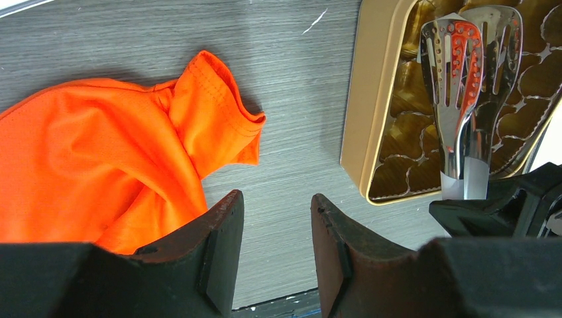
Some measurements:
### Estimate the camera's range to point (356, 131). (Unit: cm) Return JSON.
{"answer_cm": 25.7}

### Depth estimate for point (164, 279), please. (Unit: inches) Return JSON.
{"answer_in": 1.9}

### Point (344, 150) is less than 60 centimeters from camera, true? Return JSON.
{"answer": true}

